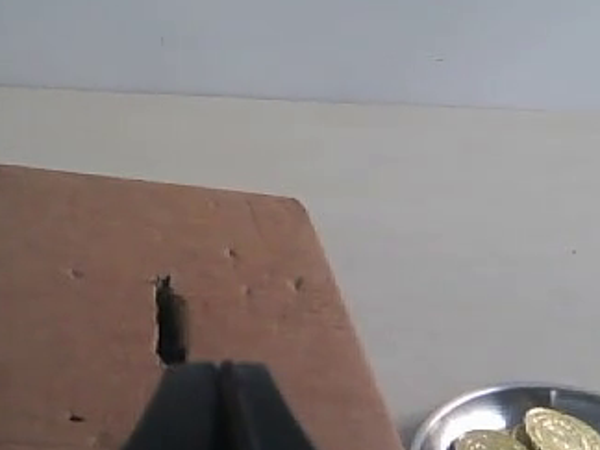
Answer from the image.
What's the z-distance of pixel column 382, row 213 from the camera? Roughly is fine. about 61 cm
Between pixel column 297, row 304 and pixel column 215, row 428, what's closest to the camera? pixel column 215, row 428
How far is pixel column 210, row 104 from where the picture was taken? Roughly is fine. about 70 cm
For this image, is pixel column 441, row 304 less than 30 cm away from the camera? nope
